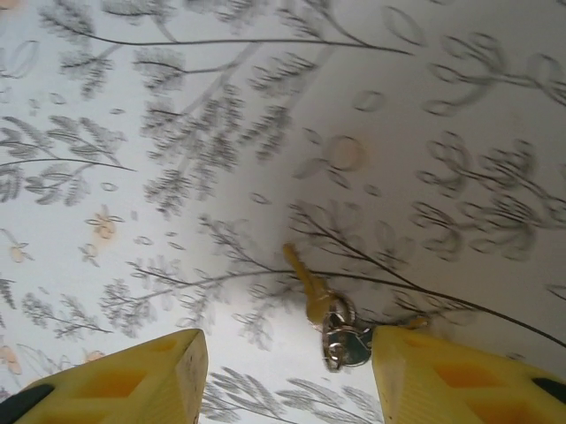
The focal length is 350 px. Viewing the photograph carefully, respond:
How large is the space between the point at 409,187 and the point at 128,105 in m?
0.090

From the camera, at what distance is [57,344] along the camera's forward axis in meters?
0.162

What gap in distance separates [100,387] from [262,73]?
82mm

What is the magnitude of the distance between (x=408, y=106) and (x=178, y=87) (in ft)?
0.216

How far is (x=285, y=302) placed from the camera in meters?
0.105

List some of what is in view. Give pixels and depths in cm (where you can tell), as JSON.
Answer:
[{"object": "small silvery ring", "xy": [329, 345]}, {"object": "floral desk", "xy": [495, 132], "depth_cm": 7.4}, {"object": "brass-coloured key", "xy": [304, 278], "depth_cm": 10.1}]

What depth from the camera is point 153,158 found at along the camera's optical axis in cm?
11.3

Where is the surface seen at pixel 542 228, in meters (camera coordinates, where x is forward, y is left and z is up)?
(0.074, -0.056, -0.004)

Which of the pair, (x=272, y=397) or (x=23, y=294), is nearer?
(x=272, y=397)

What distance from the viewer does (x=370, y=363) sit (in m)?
0.099

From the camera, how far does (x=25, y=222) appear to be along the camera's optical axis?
14.9cm

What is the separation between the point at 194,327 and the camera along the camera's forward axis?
0.124 m

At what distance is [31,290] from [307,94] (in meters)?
0.159

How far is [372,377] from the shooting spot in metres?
0.099

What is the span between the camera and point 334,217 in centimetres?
9.3

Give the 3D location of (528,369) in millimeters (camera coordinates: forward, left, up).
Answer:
(65, -46, -30)

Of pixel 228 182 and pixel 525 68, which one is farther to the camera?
pixel 228 182
